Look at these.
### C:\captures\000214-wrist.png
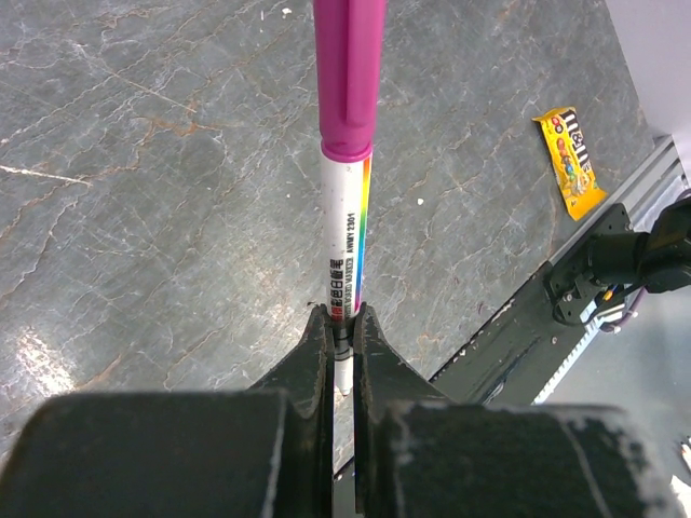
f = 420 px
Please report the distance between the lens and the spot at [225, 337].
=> roughly 12.4 inches
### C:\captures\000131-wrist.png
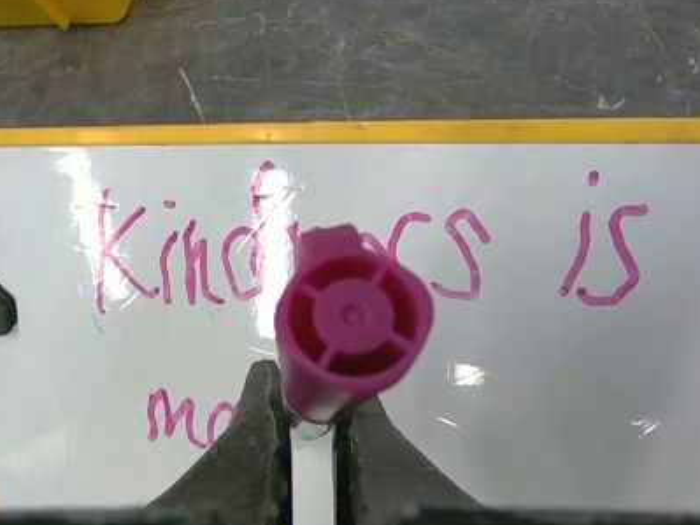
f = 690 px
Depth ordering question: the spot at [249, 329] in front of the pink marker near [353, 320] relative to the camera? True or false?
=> false
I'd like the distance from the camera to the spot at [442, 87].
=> roughly 13.9 inches
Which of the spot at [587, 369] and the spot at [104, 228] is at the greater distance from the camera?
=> the spot at [104, 228]
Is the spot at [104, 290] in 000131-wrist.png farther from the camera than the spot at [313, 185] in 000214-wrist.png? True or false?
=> false
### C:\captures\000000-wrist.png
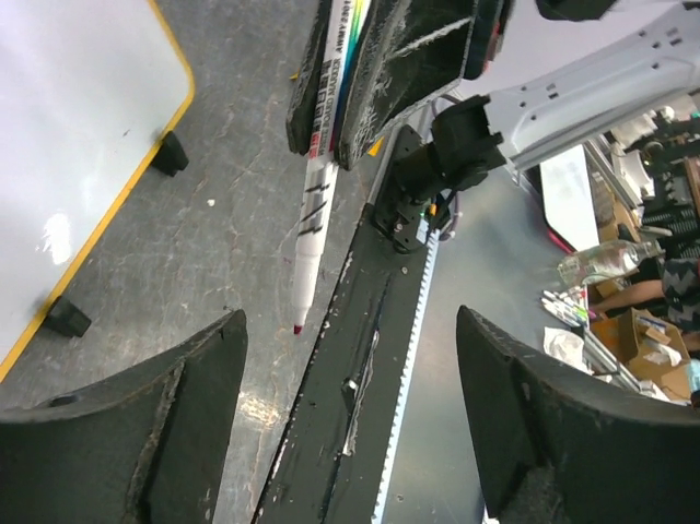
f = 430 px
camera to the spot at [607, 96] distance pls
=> roughly 15.7 inches
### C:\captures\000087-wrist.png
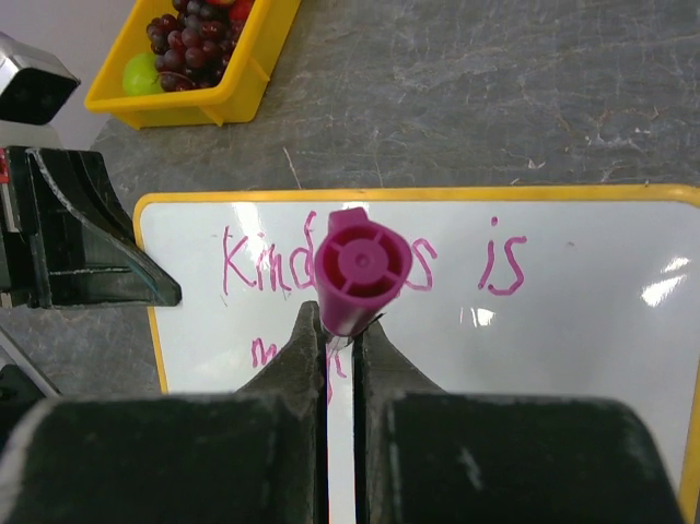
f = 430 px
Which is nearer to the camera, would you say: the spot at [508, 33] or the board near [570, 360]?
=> the board near [570, 360]
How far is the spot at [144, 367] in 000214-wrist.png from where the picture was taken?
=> roughly 11.3 inches
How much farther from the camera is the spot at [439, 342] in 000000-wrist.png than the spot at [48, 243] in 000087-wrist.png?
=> 10.6 inches
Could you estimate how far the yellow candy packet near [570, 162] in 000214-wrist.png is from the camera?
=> roughly 20.0 inches
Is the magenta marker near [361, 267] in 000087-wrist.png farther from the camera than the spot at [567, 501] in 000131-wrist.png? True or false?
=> false
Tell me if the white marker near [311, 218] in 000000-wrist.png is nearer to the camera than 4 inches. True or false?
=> false
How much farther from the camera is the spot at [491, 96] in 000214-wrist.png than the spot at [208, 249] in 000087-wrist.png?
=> 8.7 inches
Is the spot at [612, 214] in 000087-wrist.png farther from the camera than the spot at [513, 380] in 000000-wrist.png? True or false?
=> true
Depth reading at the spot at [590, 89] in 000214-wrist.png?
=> roughly 22.4 inches
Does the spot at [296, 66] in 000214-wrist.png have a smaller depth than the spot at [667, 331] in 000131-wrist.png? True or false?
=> false
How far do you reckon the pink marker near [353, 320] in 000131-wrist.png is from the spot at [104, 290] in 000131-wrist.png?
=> roughly 6.9 inches
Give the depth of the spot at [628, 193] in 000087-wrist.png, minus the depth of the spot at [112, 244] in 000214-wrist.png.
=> -5.1 inches
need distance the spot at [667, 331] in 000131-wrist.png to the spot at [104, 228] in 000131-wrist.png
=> roughly 6.4 inches
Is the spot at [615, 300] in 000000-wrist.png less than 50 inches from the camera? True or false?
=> false
